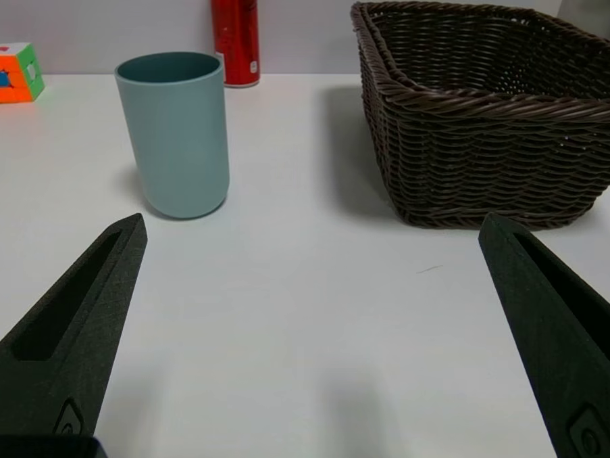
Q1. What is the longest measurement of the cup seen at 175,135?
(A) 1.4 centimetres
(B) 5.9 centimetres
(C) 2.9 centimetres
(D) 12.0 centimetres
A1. (D)

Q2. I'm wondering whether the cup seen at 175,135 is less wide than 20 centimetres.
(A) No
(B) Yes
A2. (B)

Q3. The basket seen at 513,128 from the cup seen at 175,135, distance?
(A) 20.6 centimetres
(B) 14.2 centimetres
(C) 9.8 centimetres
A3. (A)

